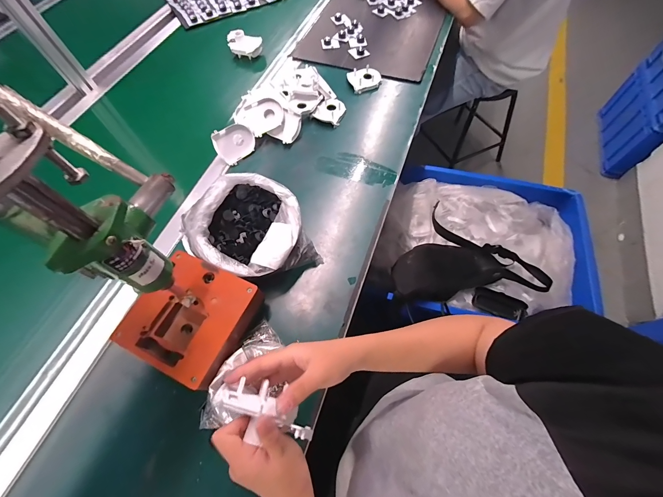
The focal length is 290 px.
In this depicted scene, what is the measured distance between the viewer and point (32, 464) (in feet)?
1.29

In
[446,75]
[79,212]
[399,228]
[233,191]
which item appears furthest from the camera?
[446,75]

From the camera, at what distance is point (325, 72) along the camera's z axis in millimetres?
719

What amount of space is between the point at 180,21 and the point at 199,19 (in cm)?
6.7

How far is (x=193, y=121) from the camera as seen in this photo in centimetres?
94.4

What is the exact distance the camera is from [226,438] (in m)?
0.27

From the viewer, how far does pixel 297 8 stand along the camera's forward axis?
0.89 meters

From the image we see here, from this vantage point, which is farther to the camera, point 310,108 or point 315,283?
point 310,108

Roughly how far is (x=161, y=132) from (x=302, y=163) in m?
0.58

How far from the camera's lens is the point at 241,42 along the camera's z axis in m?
0.75

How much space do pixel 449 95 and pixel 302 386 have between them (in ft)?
3.73

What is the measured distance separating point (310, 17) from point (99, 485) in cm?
113.4

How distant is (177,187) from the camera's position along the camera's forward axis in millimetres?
1012

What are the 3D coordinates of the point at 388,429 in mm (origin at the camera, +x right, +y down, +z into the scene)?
(69, 221, 352)

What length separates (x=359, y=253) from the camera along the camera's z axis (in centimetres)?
51.0

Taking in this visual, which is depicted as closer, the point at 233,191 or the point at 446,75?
the point at 233,191

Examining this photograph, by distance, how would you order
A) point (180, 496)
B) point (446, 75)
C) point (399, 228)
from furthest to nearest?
1. point (446, 75)
2. point (399, 228)
3. point (180, 496)

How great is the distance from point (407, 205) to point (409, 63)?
14.58 inches

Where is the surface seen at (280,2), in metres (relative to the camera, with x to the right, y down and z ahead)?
(-0.160, -0.774, 0.905)

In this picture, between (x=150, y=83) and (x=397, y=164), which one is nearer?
(x=397, y=164)

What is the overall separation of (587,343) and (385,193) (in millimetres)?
391

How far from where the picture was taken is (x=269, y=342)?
425 mm

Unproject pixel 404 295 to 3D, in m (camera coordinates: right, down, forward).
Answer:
(0.155, 0.100, 0.614)
